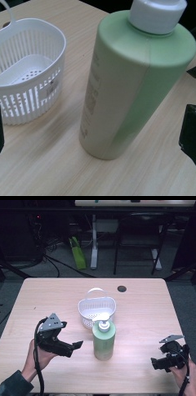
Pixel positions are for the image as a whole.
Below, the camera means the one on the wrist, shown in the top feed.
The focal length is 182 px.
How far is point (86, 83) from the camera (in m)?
0.358
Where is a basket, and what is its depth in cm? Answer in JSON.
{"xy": [11, 62], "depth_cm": 32.3}
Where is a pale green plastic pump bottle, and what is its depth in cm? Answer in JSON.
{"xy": [131, 83], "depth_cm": 14.1}
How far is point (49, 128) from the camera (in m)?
0.291
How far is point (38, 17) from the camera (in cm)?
50.8
